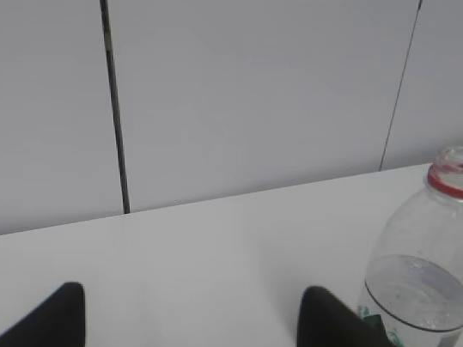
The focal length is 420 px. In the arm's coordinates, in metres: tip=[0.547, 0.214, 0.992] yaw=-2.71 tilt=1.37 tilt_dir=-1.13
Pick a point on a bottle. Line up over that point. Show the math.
Bottle: at (420, 283)
Spot straight below the gripper: below the picture
Offset right in the picture ~ 0.125 m
Offset up in the picture ~ 0.091 m
Picture right, in the arm's axes = (cos(yaw), sin(yaw)) = (cos(-2.71), sin(-2.71)) = (-0.908, -0.418)
Picture up, in the arm's axes = (-sin(yaw), cos(yaw)) = (0.418, -0.908)
Move = offset right * picture right + offset up * picture up = 0.125 * (-0.908, -0.418) + 0.091 * (0.418, -0.908) = (-0.075, -0.135) m
Target = tip + move = (0.547, 0.214) + (-0.075, -0.135) = (0.472, 0.079) m
Length of the move = sqrt((-0.075)**2 + (-0.135)**2) = 0.154 m
Already lined up (within 0.02 m)? 0.154 >= 0.02, so no
